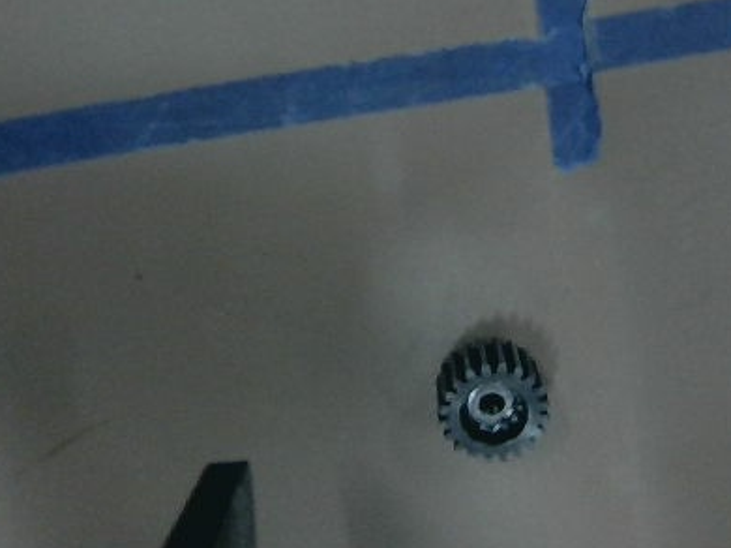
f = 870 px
Prompt: How far forward until the jaws are level with the small black bearing gear?
[a] 0.6 inches
[b] 1.3 inches
Response: a

Prompt: on the wrist cam picture how far up or down is the small black bearing gear from where the fingers aim
(Unit: inches)
Response: 0.4 inches up.

